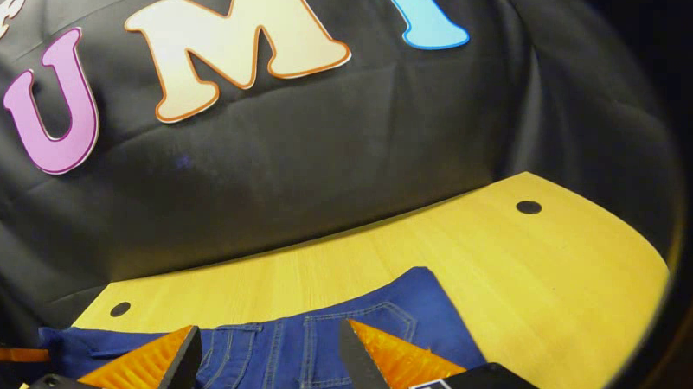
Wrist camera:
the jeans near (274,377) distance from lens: 0.22 m.
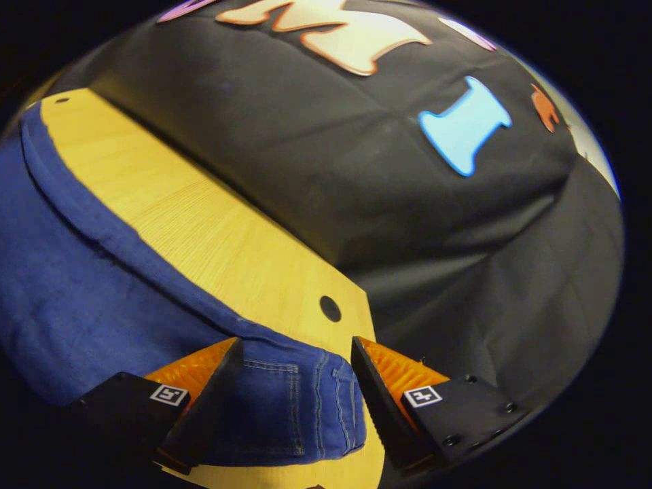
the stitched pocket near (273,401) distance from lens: 0.15 m.
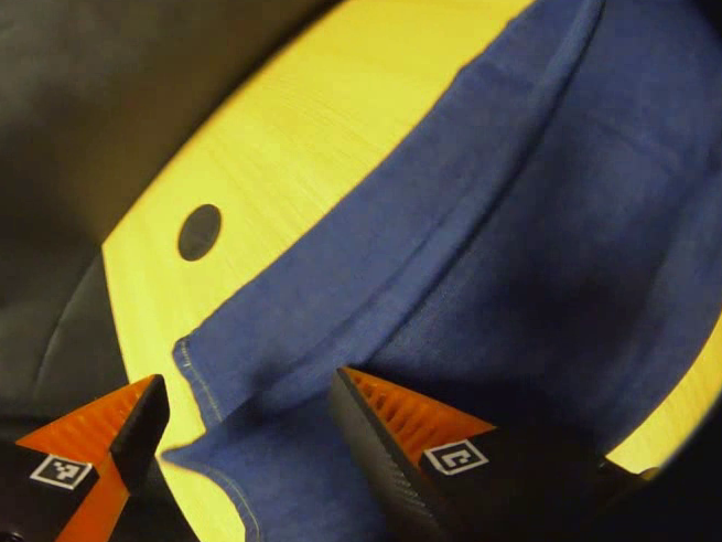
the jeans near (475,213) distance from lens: 0.17 m.
